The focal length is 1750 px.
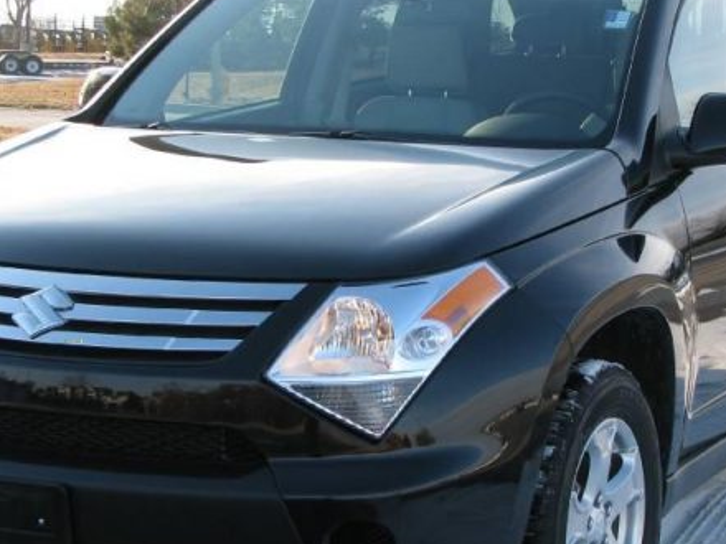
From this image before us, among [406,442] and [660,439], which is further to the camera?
[660,439]

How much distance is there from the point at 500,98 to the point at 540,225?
0.90 metres

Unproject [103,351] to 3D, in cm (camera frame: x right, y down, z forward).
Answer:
(-53, 16, 359)

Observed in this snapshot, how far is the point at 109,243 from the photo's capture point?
3.73 metres

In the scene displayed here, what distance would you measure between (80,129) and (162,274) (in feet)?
4.79

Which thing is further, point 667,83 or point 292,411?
point 667,83

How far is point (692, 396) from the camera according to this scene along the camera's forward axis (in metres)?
4.56

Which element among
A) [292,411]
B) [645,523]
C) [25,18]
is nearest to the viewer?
[292,411]

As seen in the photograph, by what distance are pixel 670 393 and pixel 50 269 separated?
1643mm

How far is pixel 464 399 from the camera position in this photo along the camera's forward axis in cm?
357

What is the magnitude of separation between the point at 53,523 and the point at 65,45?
71498 mm

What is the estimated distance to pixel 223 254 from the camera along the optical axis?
3.65 m

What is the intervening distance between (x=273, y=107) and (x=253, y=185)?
1020mm

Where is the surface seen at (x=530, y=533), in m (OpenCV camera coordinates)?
(0.36, 0.57, 3.79)

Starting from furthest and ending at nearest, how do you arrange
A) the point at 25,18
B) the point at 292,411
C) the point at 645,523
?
the point at 25,18
the point at 645,523
the point at 292,411

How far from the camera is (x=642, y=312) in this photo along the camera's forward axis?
14.1 feet

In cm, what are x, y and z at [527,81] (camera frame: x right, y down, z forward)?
(45, -52, 475)

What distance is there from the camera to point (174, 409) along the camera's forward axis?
353 cm

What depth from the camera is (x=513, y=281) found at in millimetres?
3745

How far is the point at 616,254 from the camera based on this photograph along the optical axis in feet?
13.5

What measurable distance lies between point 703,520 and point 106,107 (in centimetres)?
226

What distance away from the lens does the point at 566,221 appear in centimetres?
401
